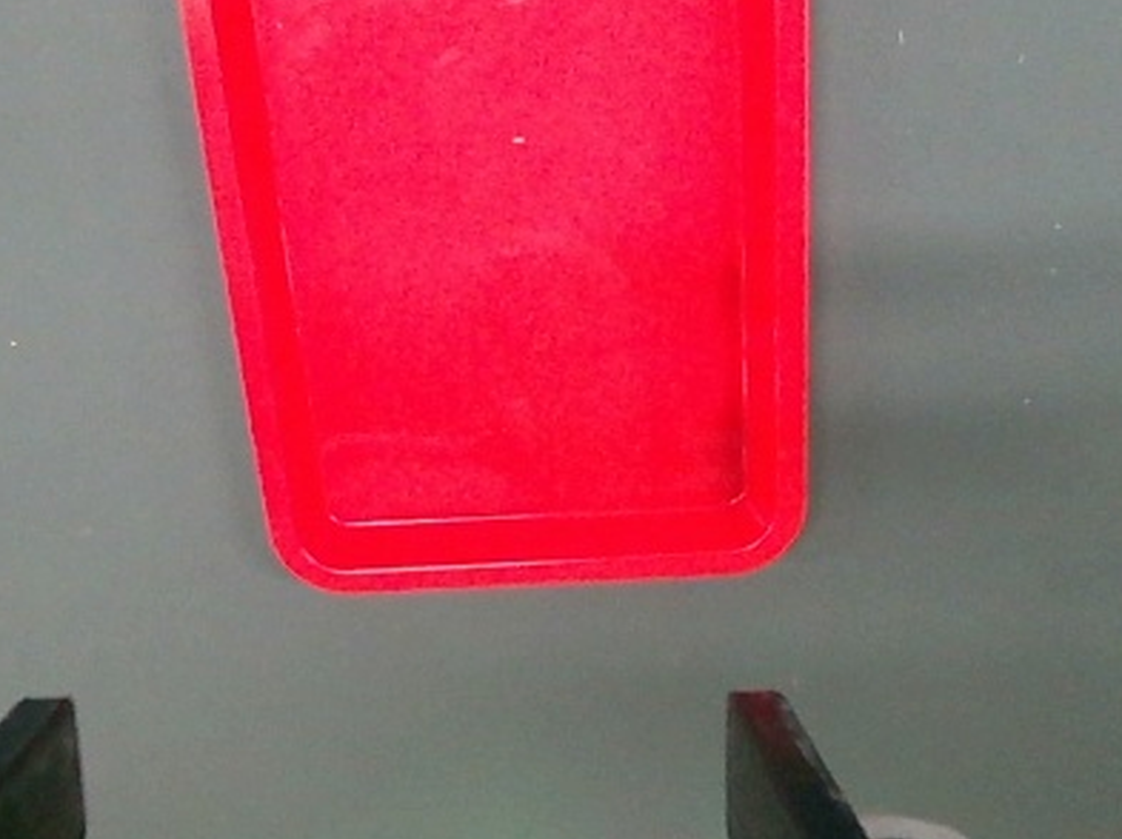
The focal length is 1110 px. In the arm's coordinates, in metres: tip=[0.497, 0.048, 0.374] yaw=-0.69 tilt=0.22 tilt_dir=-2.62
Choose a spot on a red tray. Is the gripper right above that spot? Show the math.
Red tray: at (512, 221)
Going straight down, the gripper lands at: (515, 247)
Gap right in the picture ≈ -0.002 m
Gap up in the picture ≈ 0.013 m
Picture right, in the arm's axes = (cos(yaw), sin(yaw)) = (cos(-0.69), sin(-0.69)) = (0.771, -0.637)
Picture up, in the arm's axes = (-sin(yaw), cos(yaw)) = (0.637, 0.771)
Move = gap right × picture right + gap up × picture up = -0.002 × (0.771, -0.637) + 0.013 × (0.637, 0.771) = (0.007, 0.011) m
Goal = tip + move = (0.497, 0.048) + (0.007, 0.011) = (0.504, 0.059) m
Distance to move = √(0.007² + 0.011²) = 0.013 m
Lined up (within 0.02 m)? 0.013 < 0.02, so yes
